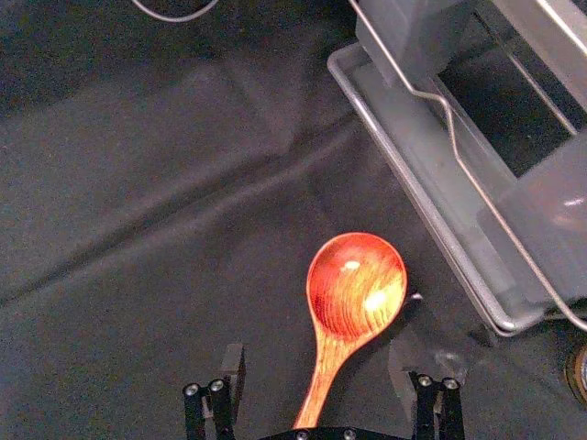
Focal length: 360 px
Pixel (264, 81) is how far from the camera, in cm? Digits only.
31.3
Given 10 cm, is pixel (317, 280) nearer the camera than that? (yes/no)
no
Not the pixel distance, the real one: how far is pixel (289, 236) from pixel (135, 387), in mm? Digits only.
150
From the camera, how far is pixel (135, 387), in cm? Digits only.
24.8
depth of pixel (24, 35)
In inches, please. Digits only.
13.4
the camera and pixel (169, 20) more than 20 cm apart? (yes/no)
yes
